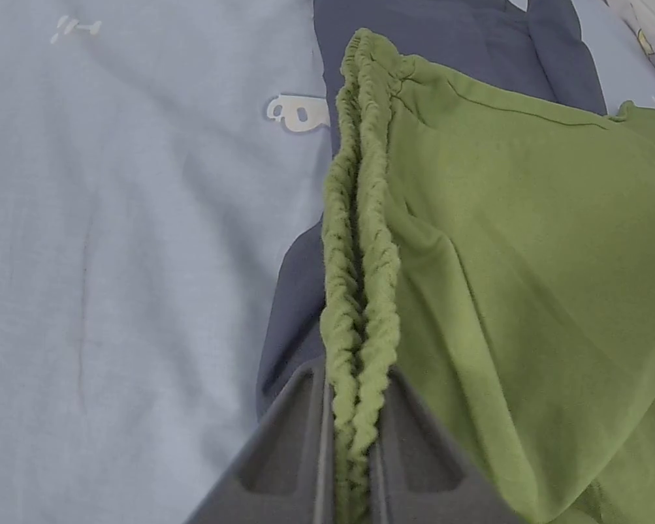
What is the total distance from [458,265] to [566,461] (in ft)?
0.346

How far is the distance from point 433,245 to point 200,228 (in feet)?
0.361

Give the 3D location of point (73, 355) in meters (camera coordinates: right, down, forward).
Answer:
(-0.114, 0.047, 0.134)

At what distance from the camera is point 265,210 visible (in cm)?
16.6

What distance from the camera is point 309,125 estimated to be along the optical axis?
0.612ft

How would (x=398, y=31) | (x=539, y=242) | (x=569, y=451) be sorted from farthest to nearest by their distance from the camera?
(x=398, y=31) > (x=539, y=242) > (x=569, y=451)

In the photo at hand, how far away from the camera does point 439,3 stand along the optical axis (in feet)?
0.756

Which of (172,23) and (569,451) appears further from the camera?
(172,23)

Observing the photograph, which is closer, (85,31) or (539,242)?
(539,242)

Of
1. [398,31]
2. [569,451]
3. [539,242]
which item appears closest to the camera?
[569,451]

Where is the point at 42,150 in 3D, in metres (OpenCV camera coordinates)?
(-0.178, -0.060, 0.165)

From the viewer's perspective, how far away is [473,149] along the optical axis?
0.169 metres

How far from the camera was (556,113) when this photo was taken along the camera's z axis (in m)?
0.181

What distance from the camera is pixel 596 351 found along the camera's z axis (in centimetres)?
13.6

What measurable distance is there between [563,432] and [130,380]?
7.42 inches

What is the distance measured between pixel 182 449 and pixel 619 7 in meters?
0.709

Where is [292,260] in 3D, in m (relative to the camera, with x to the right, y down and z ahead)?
(-0.015, 0.000, 0.149)

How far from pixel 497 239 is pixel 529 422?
0.086m

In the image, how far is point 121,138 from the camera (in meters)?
0.173

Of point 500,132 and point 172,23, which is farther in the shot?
point 172,23

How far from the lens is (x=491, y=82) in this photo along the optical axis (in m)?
0.201

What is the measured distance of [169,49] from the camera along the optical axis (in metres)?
0.201

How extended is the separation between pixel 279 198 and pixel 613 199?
0.194m
